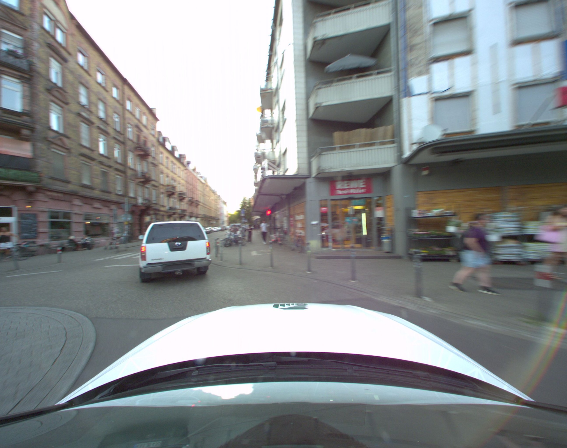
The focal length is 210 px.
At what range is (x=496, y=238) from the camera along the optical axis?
6.48 m

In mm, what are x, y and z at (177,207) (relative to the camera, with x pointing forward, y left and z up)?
(41835, 21618, 2868)

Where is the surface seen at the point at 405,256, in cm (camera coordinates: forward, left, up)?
(783, -435, -124)

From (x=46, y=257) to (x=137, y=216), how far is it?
1426 centimetres

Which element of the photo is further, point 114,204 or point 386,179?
point 114,204

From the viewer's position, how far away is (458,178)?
7.48 metres

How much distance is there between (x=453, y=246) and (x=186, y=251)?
6.38m

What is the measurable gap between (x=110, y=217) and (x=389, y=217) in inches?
1008

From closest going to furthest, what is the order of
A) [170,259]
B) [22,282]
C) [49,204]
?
1. [170,259]
2. [22,282]
3. [49,204]

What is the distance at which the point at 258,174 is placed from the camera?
42.2 feet

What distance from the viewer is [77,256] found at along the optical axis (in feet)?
45.2

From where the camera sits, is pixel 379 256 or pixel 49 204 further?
pixel 49 204

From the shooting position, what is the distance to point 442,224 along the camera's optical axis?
24.9 ft

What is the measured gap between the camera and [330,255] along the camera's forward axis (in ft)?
27.8

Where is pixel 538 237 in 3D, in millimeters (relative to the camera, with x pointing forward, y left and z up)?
(5016, -5935, -338)

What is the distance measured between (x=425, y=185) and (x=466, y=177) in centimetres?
131

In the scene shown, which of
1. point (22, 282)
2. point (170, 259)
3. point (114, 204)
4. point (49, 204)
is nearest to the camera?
point (170, 259)

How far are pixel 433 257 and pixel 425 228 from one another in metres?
1.07

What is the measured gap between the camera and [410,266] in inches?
253

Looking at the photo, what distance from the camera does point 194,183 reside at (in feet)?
177

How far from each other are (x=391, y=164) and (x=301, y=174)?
374 centimetres

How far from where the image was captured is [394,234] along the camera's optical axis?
27.1 feet

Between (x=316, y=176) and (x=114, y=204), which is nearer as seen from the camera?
(x=316, y=176)
